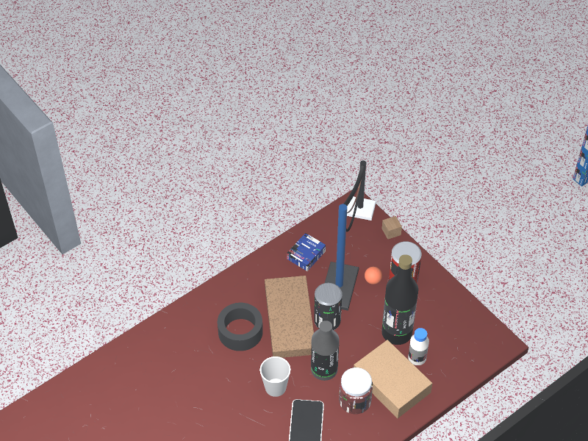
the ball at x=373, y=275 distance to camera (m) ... 3.06
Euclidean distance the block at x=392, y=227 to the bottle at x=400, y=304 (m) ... 0.36
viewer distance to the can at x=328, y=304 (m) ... 2.91
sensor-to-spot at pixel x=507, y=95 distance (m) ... 4.34
